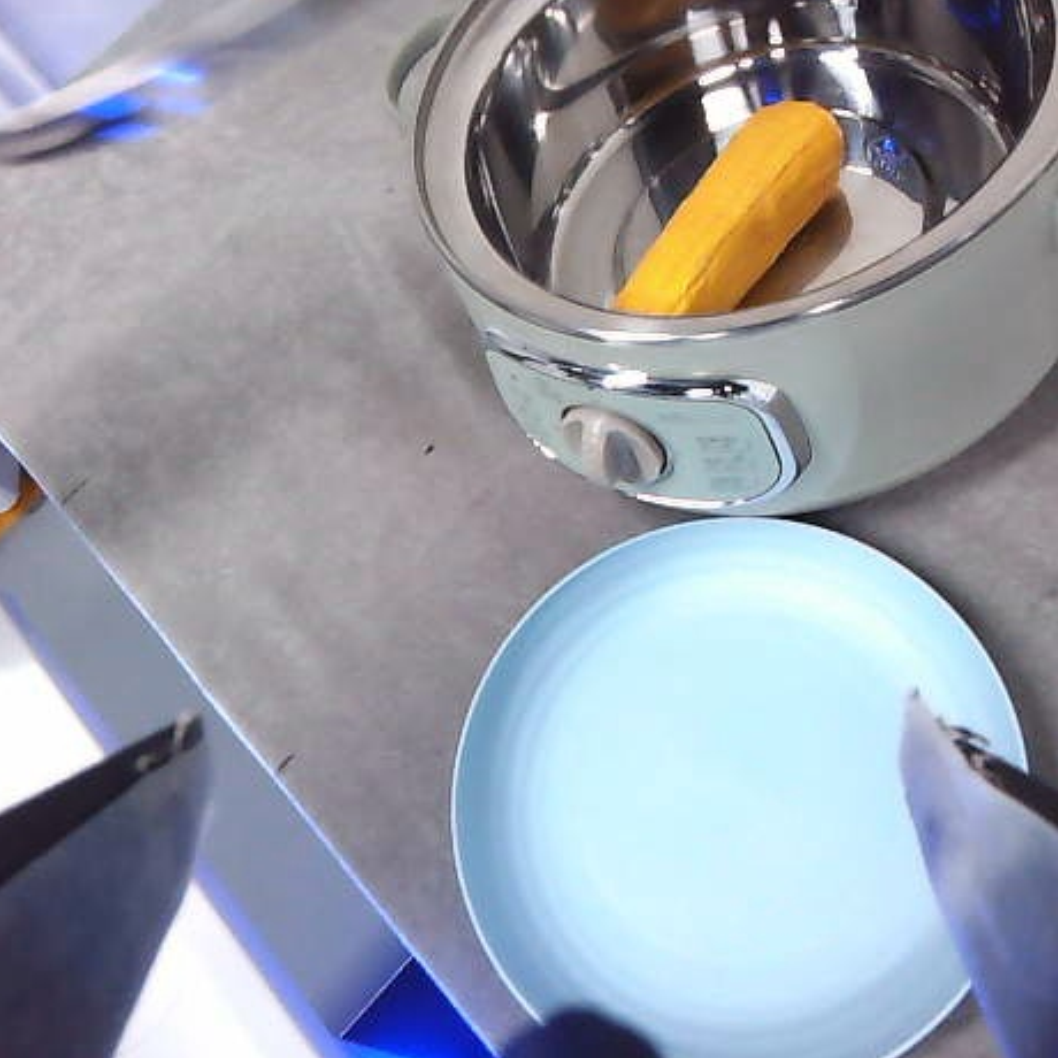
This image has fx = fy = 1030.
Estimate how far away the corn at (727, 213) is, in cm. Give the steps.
Real size ≈ 4.2 cm
Endpoints: (694, 186), (777, 256)
Apparent size = sqrt((777 - 694)^2 + (256 - 186)^2) = 109 px
Depth = focal length * real size / apparent size = 1030 * 4.2 / 109 = 39.7 cm
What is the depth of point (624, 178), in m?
0.458
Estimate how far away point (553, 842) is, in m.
0.388
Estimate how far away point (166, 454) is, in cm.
55.4
